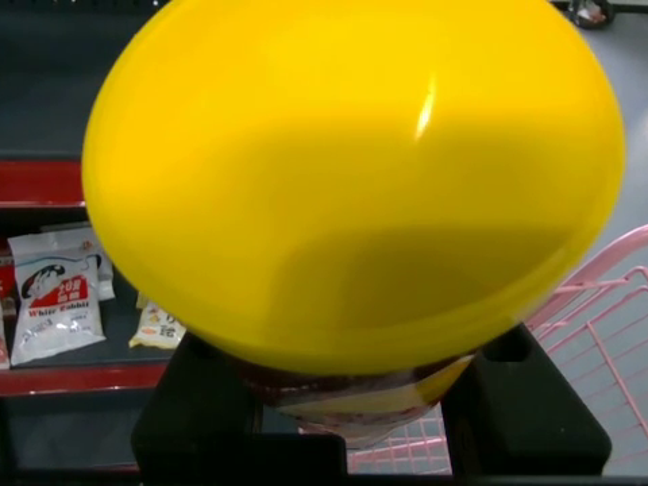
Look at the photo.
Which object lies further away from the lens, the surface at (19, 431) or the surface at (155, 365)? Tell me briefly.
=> The surface at (19, 431) is the more distant one.
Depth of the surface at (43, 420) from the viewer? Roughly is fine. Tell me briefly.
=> It's 969 millimetres away.
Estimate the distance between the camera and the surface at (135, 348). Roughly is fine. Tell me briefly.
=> Somewhere near 699 millimetres.
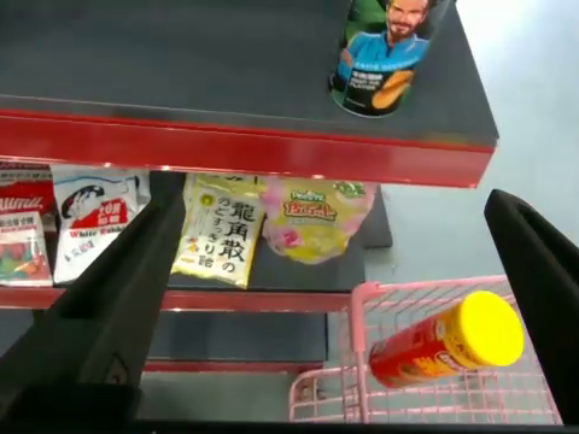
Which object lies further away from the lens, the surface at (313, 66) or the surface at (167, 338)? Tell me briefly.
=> The surface at (167, 338) is the more distant one.
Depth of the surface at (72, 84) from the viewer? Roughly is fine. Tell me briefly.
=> It's 295 millimetres away.
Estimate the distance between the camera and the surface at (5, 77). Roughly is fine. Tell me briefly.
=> Somewhere near 293 millimetres.
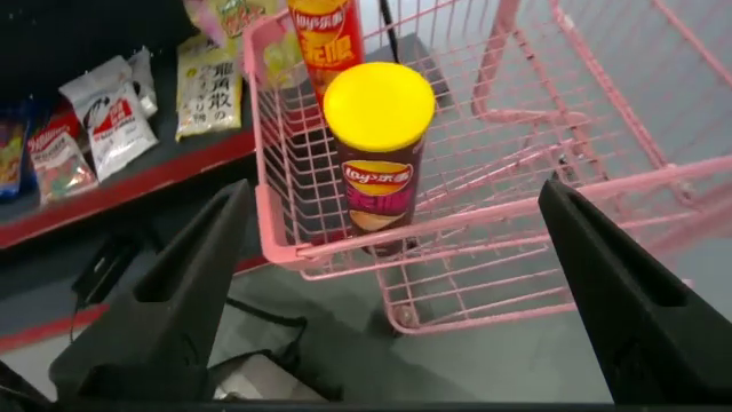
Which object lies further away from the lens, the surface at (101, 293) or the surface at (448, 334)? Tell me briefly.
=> The surface at (101, 293) is the more distant one.
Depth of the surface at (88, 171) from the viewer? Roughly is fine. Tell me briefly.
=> It's 723 millimetres away.
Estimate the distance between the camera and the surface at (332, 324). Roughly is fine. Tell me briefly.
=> Somewhere near 1022 millimetres.
